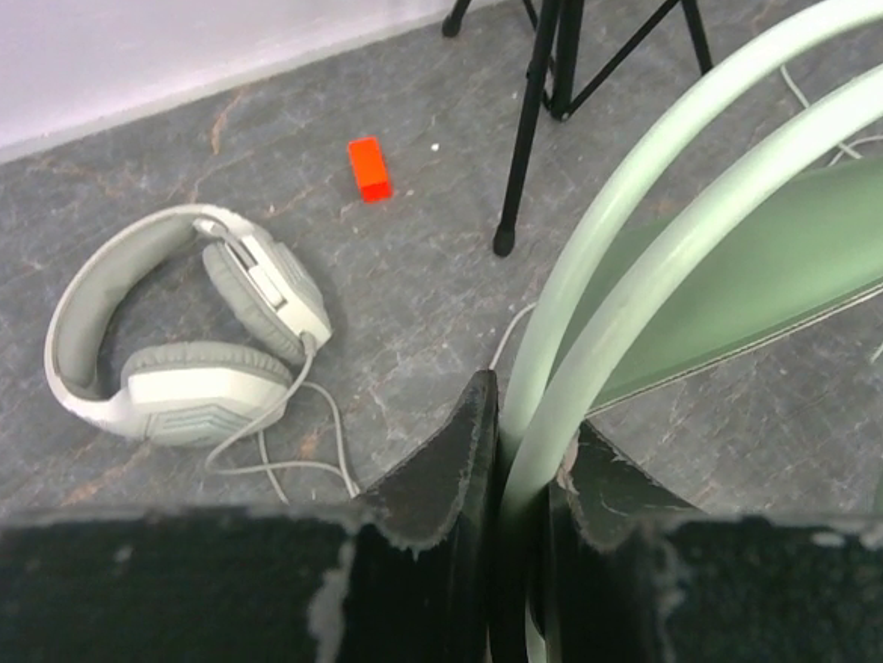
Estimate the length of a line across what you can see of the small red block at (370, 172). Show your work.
True span: about 5.6 cm
Opposite edges: (360, 140), (378, 199)
Span in the image = sqrt((378 - 360)^2 + (199 - 140)^2) = 62 px
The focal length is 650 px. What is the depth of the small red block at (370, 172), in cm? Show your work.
Depth = focal length * true span / span in the image = 650 * 5.6 / 62 = 58.7 cm
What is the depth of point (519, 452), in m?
0.095
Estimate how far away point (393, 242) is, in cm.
57.1
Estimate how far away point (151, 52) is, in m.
0.599
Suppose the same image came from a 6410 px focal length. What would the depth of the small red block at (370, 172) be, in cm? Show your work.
Depth = focal length * true span / span in the image = 6410 * 5.6 / 62 = 579.0 cm
